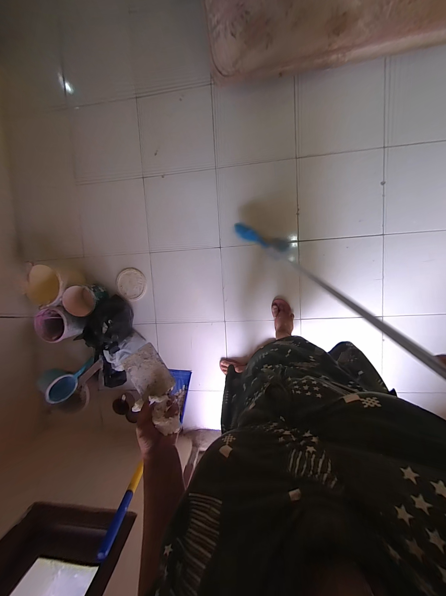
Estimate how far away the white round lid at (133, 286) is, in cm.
120.8
